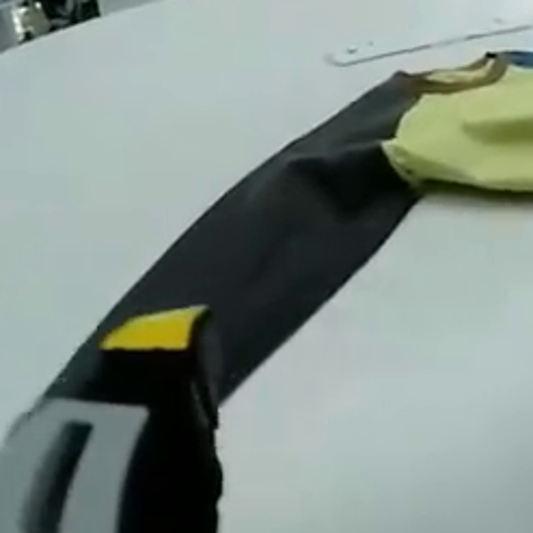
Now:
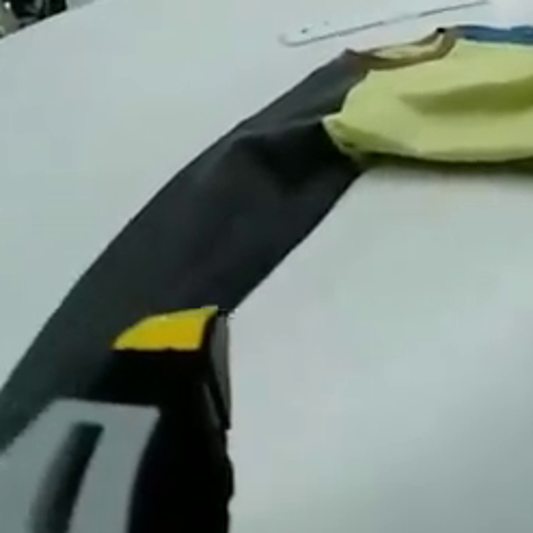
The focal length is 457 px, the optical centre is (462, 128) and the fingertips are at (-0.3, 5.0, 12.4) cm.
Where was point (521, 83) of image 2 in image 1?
out of view
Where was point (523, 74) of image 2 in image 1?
out of view
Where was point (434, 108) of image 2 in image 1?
[495, 137]
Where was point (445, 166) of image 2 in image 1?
[503, 195]
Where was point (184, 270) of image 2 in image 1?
[238, 289]
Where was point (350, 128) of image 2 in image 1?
[410, 154]
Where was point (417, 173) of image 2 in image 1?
[474, 201]
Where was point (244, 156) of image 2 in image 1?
[300, 179]
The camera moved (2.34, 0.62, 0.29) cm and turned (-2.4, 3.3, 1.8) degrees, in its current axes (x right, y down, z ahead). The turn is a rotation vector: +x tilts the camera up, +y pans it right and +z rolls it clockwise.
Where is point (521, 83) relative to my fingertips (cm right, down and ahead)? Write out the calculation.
Match in image 1: out of view, so can't triangulate
Estimated depth ≈ 34.4 cm
Right of the camera = (x - centre x) * depth / focal length = (521 - 462) * 34.4 / 457 = 4.4 cm
Down from the camera = (y - centre y) * depth / focal length = (83 - 128) * 34.4 / 457 = -3.4 cm
From the fingertips = (right, down, depth) - fingertips = (4.4, -3.4, 34.4) - (-0.3, 5.0, 12.4) = (4.7, -8.4, 22.0) cm
Is that point where the fingertips would close? no
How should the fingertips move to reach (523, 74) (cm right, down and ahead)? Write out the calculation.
Match in image 1: out of view, so can't triangulate
Estimated depth ≈ 35.0 cm
Right of the camera = (x - centre x) * depth / focal length = (523 - 462) * 35.0 / 457 = 4.7 cm
Down from the camera = (y - centre y) * depth / focal length = (74 - 128) * 35.0 / 457 = -4.1 cm
From the fingertips = (right, down, depth) - fingertips = (4.7, -4.1, 35.0) - (-0.3, 5.0, 12.4) = (5.0, -9.1, 22.6) cm
Is that point where the fingertips would close? no
